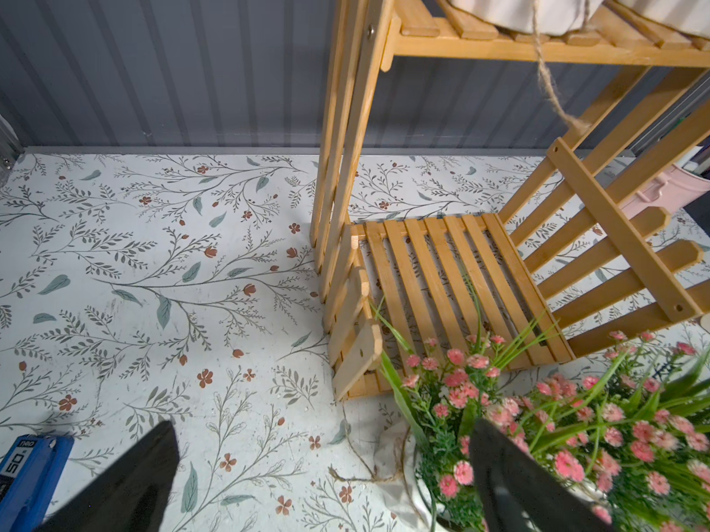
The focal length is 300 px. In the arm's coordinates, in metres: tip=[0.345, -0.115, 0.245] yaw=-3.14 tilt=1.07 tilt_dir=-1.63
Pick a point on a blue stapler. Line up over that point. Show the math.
Blue stapler: at (9, 506)
Where the gripper would land: (294, 465)
Offset right in the picture ≈ -0.211 m
Offset up in the picture ≈ -0.028 m
Picture right, in the arm's axes = (cos(yaw), sin(yaw)) = (cos(-3.14), sin(-3.14)) = (-1.000, -0.002)
Picture up, in the arm's axes = (-sin(yaw), cos(yaw)) = (0.002, -1.000)
Move = offset right × picture right + offset up × picture up = -0.211 × (-1.000, -0.002) + (-0.028) × (0.002, -1.000) = (0.211, 0.028) m
Target = tip + move = (0.345, -0.115) + (0.211, 0.028) = (0.556, -0.087) m
Length of the move = √(0.211² + 0.028²) = 0.213 m
Already lined up (within 0.02 m)? 0.213 ≥ 0.02, so no
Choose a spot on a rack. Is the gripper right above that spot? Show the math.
Rack: at (382, 30)
Where the gripper would land: (294, 465)
Offset right in the picture ≈ 0.022 m
Offset up in the picture ≈ 0.151 m
Picture right, in the arm's axes = (cos(yaw), sin(yaw)) = (cos(-3.14), sin(-3.14)) = (-1.000, -0.002)
Picture up, in the arm's axes = (-sin(yaw), cos(yaw)) = (0.002, -1.000)
Move = offset right × picture right + offset up × picture up = 0.022 × (-1.000, -0.002) + 0.151 × (0.002, -1.000) = (-0.022, -0.151) m
Target = tip + move = (0.345, -0.115) + (-0.022, -0.151) = (0.323, -0.266) m
Length of the move = √((-0.022)² + (-0.151)²) = 0.153 m
Lined up (within 0.02 m)? 0.153 ≥ 0.02, so no
